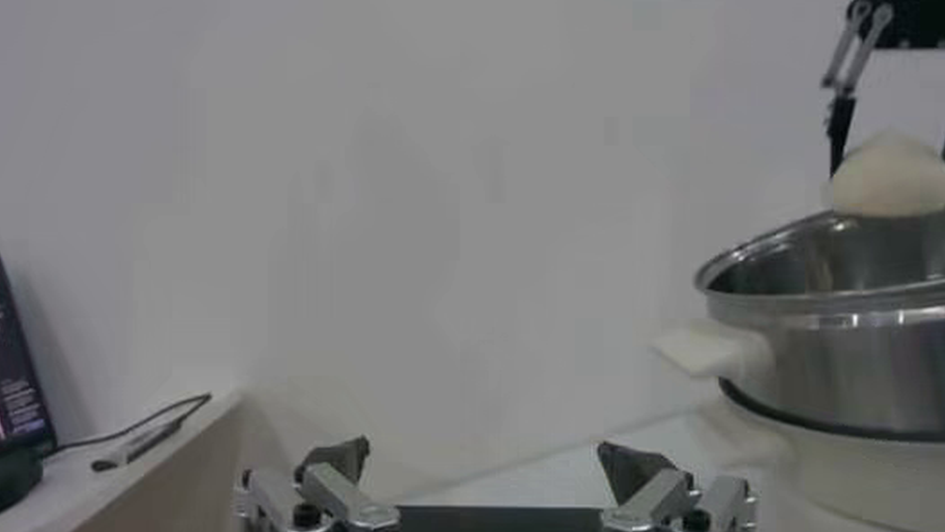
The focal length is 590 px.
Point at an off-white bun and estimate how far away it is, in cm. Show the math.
Position in the image: (893, 177)
Edge pixels: (889, 132), (889, 216)
Size in pixels = 216 − 132 = 84 px
True size ≈ 5.5 cm
Depth = focal length × true size / size in pixels = 590 × 5.5 / 84 = 38.6 cm
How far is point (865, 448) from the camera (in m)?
0.284
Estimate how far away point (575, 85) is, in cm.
67.1
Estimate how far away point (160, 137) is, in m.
0.708
